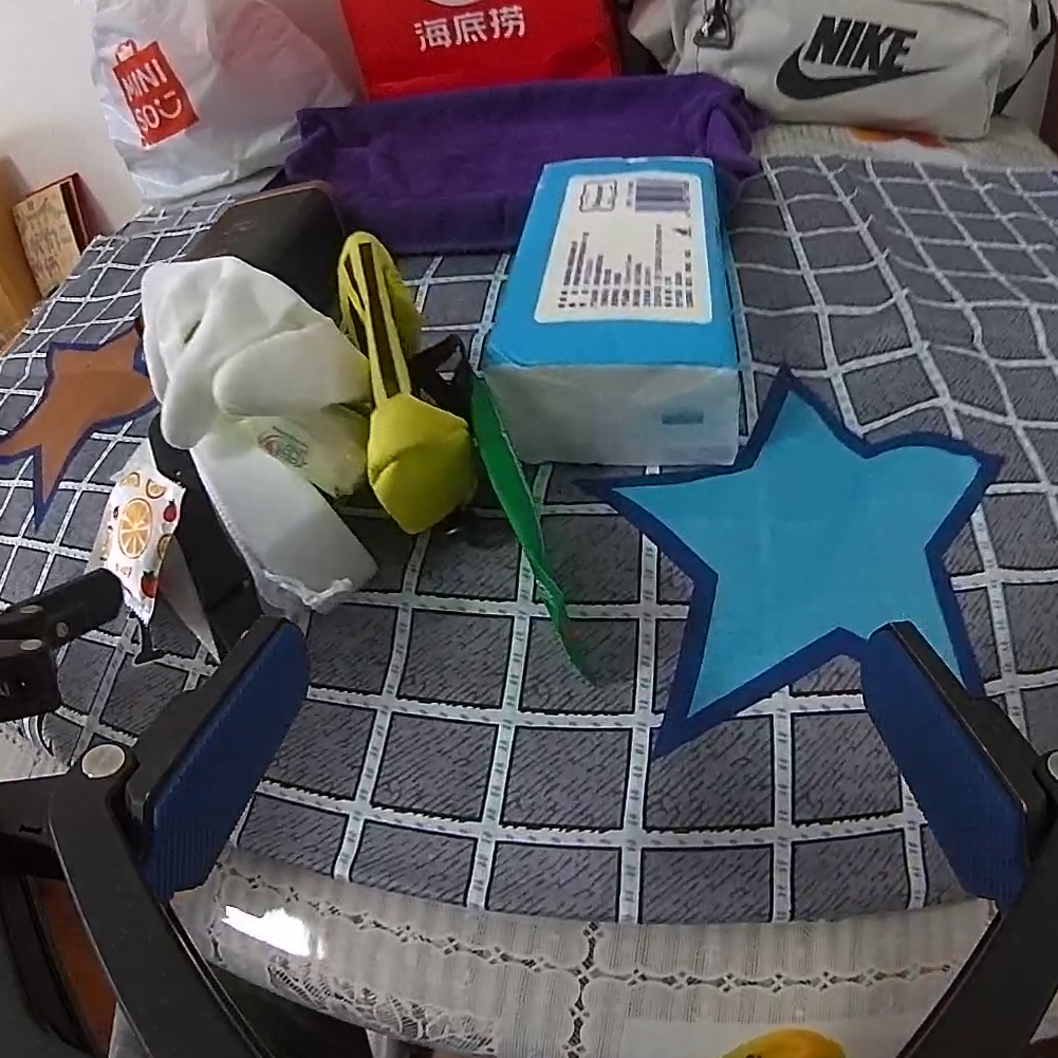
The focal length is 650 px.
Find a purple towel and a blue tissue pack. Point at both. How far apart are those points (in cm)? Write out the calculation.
Purple towel: at (434, 172), depth ≈ 44.8 cm
Blue tissue pack: at (611, 349), depth ≈ 21.9 cm
Difference across the image ≈ 20.6 cm
Depth difference = 44.8 - 21.9 = 22.9 cm
Distance = √(difference across the image² + depth difference²) = √(20.6² + 22.9²) = 30.8 cm
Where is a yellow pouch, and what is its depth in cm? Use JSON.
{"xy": [423, 472], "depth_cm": 19.9}
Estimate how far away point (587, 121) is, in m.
0.483
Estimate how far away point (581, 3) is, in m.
0.439
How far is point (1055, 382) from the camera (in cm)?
25.8
